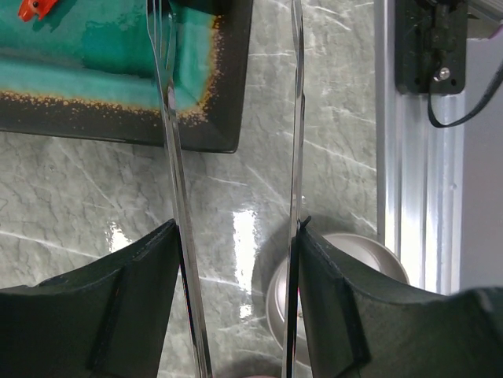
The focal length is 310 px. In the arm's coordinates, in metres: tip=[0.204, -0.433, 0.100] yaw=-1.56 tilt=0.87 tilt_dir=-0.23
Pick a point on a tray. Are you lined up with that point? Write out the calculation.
Tray: pixel (118, 130)
Where the gripper would land, going straight down: (212, 208)
Offset right in the image ≈ -0.062 m
Offset up in the image ≈ 0.053 m
Image right, in the arm's axes = (cos(yaw), sin(yaw)) = (cos(-1.56), sin(-1.56)) = (0.011, -1.000)
Image up, in the arm's axes = (-sin(yaw), cos(yaw)) = (1.000, 0.011)
Move = offset right * image right + offset up * image up = -0.062 * (0.011, -1.000) + 0.053 * (1.000, 0.011) = (0.052, 0.063) m
New position = tip + move = (0.204, -0.433) + (0.052, 0.063) = (0.256, -0.370) m
Length of the move = sqrt(0.052^2 + 0.063^2) = 0.082 m
Lined up (within 0.02 m)? 0.082 >= 0.02, so no
